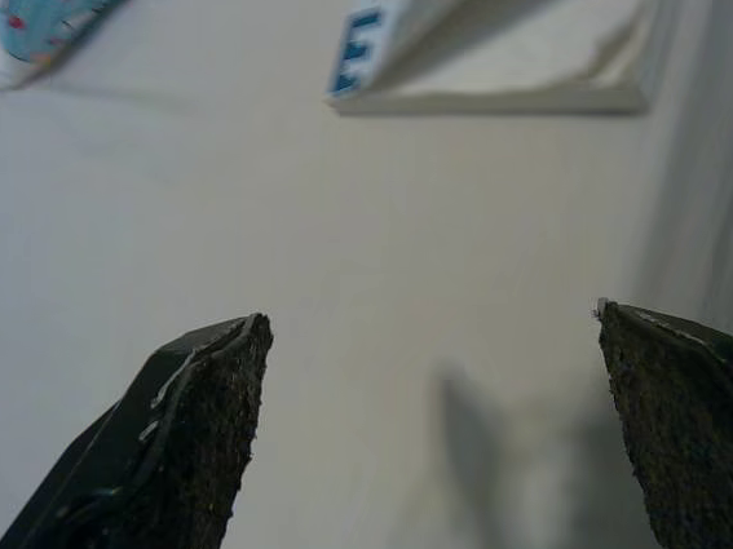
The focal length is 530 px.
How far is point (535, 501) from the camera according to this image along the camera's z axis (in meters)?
0.168

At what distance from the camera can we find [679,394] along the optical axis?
0.075 metres

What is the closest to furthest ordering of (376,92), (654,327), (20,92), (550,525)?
(654,327) < (550,525) < (376,92) < (20,92)

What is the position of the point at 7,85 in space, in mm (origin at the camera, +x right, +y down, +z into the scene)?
(-391, -205, 588)

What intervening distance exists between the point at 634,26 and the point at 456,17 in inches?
2.69

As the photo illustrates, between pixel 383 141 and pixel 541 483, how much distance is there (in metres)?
0.148

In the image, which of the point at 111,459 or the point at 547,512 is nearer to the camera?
the point at 111,459

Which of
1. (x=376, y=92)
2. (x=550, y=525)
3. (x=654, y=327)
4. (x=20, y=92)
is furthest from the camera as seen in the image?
(x=20, y=92)

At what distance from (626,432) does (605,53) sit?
13.9 centimetres

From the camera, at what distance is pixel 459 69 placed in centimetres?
21.1

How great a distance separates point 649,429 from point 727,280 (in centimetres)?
12.3

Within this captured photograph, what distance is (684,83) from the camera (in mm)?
170

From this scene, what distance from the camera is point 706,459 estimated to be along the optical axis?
69mm

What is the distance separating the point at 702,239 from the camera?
173mm

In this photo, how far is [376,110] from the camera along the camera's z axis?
23.4 centimetres

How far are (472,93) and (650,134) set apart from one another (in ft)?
0.218

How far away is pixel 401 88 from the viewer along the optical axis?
0.226 meters

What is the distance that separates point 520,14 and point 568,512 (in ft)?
0.580

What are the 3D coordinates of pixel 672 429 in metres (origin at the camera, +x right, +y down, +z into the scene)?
(0.046, 0.023, 0.077)

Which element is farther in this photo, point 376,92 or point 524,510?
point 376,92

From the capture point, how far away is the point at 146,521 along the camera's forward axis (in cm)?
6.1

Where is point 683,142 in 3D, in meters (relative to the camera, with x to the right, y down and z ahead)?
(0.104, -0.043, 0.170)

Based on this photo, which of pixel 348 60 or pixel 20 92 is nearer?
pixel 348 60
